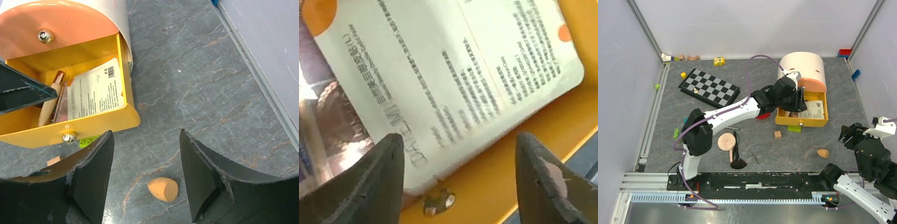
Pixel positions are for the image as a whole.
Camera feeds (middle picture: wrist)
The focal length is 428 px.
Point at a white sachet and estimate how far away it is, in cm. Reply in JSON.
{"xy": [453, 38], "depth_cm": 19.6}
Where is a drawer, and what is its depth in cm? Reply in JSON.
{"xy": [501, 192], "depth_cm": 18.5}
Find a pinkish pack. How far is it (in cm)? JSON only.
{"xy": [321, 98], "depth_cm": 17.9}
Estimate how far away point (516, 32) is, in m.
0.21
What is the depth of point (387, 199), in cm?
11.4
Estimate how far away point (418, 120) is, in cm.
19.5
